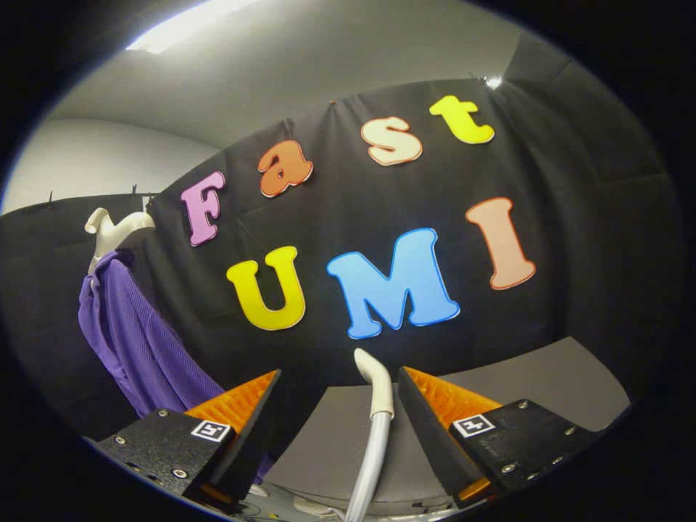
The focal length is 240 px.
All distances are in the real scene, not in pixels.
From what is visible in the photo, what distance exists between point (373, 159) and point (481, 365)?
0.795m

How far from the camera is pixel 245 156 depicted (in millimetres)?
838

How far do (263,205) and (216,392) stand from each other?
28.68 inches

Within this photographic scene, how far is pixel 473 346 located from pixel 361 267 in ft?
1.424

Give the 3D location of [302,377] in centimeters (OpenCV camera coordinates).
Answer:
(-15.9, 47.6, 74.4)

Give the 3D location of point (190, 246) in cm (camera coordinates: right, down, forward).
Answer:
(-69.9, -8.4, 89.0)

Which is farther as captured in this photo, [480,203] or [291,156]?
[291,156]

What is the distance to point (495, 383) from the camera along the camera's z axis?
0.295 metres

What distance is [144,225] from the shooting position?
25.9 centimetres

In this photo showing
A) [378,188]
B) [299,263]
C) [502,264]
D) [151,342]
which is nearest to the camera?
[151,342]

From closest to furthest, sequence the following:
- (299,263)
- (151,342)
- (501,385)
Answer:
(151,342)
(501,385)
(299,263)

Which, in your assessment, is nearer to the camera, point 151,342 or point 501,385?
point 151,342

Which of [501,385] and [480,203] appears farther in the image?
[480,203]

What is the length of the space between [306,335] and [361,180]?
60.3 cm

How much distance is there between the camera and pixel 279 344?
0.771 metres

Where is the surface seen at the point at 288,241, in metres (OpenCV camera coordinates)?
(-0.199, -0.078, 0.784)

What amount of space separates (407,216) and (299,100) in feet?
8.218

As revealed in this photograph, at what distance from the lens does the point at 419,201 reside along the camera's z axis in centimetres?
63.4

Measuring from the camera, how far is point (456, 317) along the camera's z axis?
0.602m

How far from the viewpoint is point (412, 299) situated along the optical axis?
64.5 cm

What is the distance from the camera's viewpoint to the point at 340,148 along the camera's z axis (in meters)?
0.720

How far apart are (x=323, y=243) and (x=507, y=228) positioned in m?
0.553

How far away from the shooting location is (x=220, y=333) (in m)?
0.811
